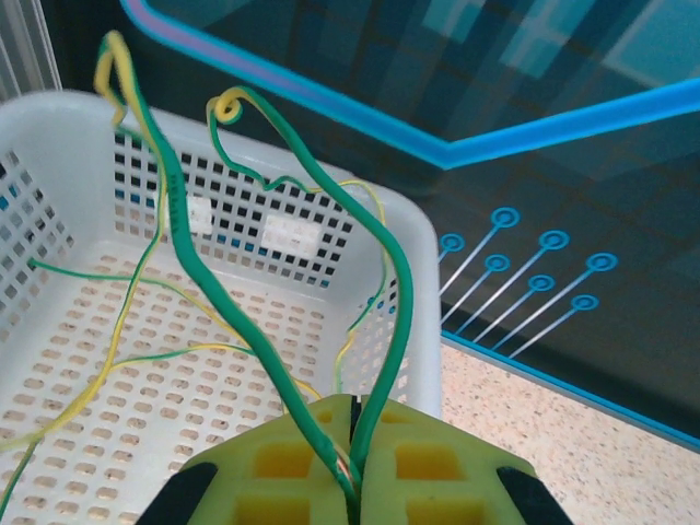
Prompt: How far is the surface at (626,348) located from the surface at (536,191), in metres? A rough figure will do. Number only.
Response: 0.17

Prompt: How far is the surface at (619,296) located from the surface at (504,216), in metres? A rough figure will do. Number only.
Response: 0.11

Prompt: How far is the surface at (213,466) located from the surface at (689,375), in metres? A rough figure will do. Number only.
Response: 0.41

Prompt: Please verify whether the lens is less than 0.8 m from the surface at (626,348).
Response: Yes.

